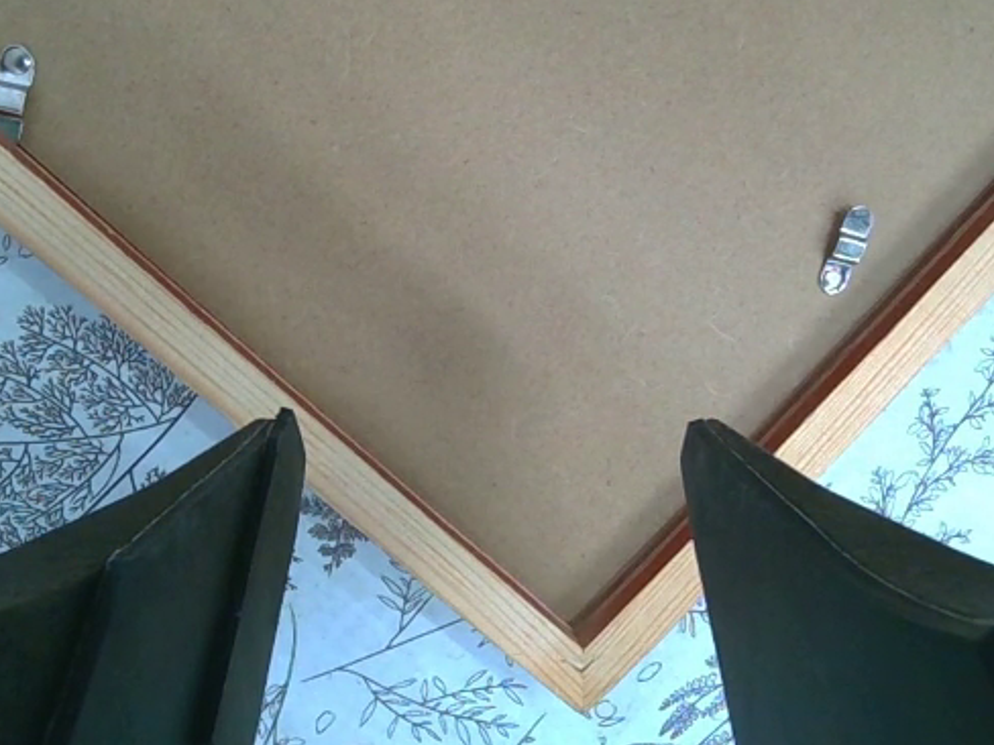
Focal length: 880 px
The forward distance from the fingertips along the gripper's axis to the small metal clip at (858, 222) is 8.4 centimeters.
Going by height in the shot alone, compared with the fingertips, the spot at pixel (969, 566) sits lower.
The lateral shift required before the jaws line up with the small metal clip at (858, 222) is 9.4 centimeters right.
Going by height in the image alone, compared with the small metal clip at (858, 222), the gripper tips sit lower.
